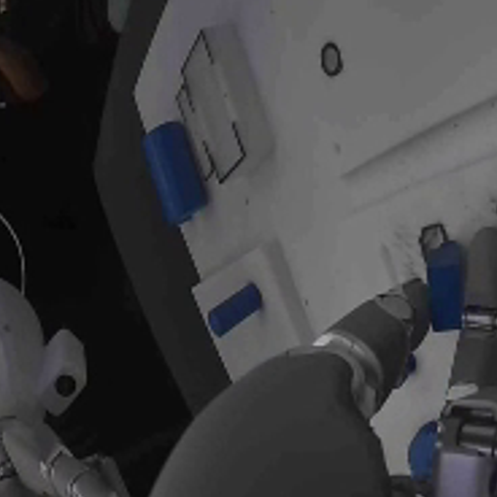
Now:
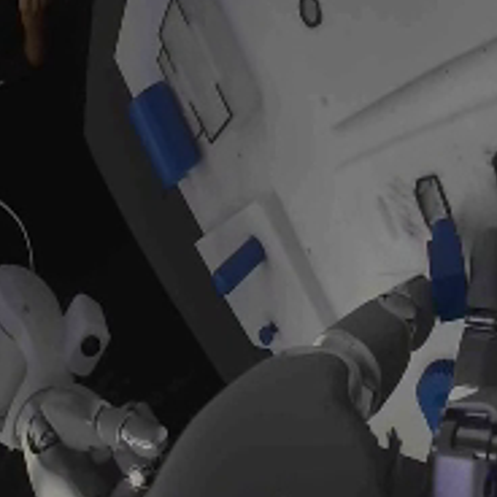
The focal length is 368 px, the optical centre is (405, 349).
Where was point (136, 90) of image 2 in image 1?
[151, 126]
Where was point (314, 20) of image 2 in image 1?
[334, 69]
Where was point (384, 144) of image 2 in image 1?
[392, 194]
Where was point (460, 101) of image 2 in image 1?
[468, 153]
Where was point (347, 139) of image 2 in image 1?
[355, 188]
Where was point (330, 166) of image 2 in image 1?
[337, 215]
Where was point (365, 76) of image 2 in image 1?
[379, 125]
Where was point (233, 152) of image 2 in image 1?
[241, 197]
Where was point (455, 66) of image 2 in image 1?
[464, 119]
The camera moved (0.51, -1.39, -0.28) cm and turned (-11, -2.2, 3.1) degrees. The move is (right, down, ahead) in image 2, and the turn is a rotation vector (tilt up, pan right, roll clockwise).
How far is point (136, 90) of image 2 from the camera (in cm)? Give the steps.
Match in image 1: (151, 126)
Lens distortion: too large to triangulate
Estimated depth ~ 23.7 cm
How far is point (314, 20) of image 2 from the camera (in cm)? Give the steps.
Match in image 1: (334, 69)
Lens distortion: too large to triangulate
Estimated depth ~ 12.1 cm
